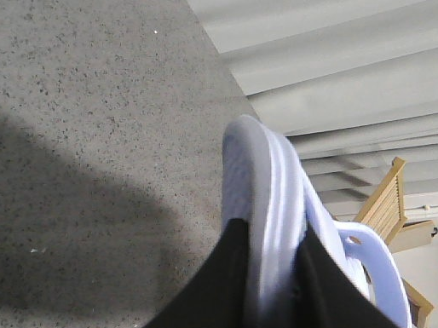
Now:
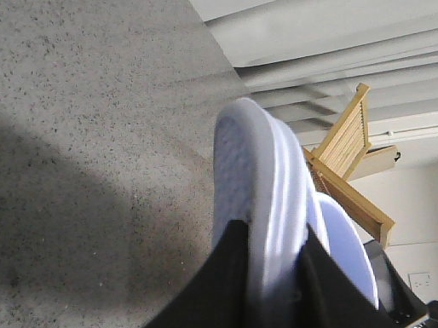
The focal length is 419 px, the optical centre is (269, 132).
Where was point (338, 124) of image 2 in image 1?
[374, 197]
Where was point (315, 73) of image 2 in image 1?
[350, 145]
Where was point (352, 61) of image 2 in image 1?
[387, 135]
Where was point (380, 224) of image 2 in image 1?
[418, 307]
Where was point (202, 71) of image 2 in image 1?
hidden
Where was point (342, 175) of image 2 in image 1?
hidden
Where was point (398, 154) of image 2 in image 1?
[435, 230]
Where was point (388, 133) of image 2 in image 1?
[424, 207]
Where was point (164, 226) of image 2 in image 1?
hidden
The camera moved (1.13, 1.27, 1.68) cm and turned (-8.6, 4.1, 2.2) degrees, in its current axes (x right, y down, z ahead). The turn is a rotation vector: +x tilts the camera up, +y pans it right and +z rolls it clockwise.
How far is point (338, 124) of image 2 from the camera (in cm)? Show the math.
Same point in image 1: (374, 197)
Lens distortion: small
Without the rotation = (374, 197) rotated by (8.6, -4.1, -2.2) degrees = (343, 130)
Shift in y = 130 − 124 = 6 px, too small to triangulate
Depth ≈ 90.8 cm
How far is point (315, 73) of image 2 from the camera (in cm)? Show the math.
Same point in image 1: (350, 145)
Lens distortion: small
Without the rotation = (350, 145) rotated by (8.6, -4.1, -2.2) degrees = (319, 80)
Shift in y = 80 − 73 = 7 px, too small to triangulate
Depth ≈ 95.9 cm
